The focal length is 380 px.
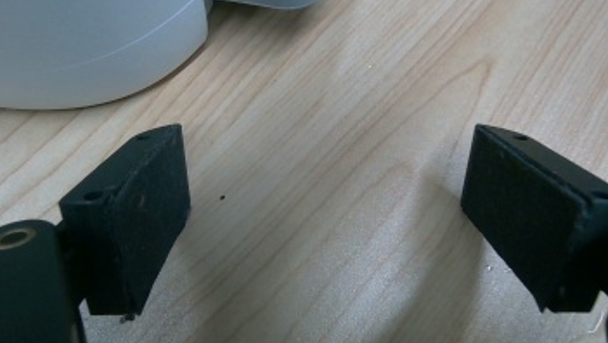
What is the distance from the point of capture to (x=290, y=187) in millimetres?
105

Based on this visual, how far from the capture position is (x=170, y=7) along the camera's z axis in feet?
0.310

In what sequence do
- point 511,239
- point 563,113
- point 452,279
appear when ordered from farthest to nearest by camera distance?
point 563,113, point 452,279, point 511,239

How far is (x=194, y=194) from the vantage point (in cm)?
10.4

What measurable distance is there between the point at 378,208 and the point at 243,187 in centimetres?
3.7

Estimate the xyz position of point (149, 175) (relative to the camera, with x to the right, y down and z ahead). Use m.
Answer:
(-0.028, 0.001, 0.067)

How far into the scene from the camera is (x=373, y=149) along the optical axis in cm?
11.0

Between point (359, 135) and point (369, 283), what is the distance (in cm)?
4.2

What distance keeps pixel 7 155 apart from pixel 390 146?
0.365ft

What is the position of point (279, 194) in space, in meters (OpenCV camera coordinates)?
(-0.007, 0.006, 0.104)

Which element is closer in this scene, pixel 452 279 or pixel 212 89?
pixel 452 279

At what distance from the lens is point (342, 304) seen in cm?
9.3

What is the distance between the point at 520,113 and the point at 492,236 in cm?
5.3

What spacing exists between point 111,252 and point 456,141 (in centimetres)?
9.4

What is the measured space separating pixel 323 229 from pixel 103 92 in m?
0.073

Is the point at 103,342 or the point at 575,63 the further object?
the point at 575,63

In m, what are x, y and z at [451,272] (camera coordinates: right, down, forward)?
(0.037, 0.026, 0.096)

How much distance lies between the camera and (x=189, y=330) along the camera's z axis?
0.296ft

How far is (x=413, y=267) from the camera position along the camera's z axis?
0.097 metres

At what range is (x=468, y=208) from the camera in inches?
3.87

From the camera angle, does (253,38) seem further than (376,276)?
Yes

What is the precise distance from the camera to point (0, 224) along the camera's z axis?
99 millimetres

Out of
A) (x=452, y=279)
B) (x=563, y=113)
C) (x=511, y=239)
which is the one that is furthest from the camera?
(x=563, y=113)
